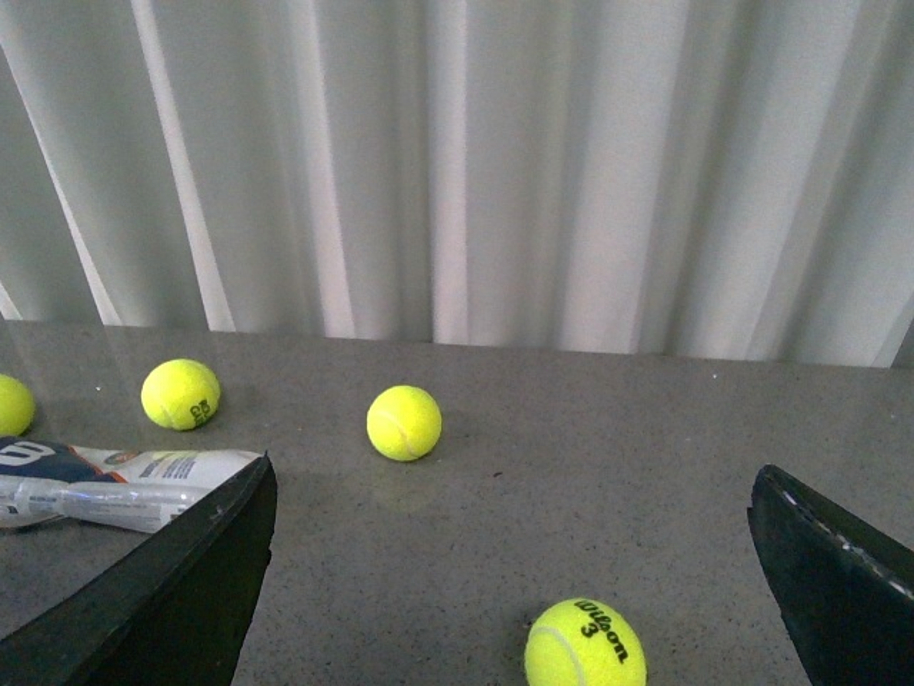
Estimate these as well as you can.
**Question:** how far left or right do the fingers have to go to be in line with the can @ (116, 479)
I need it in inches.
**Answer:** 9.7 inches left.

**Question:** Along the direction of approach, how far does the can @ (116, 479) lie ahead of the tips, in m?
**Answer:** Around 0.219 metres.

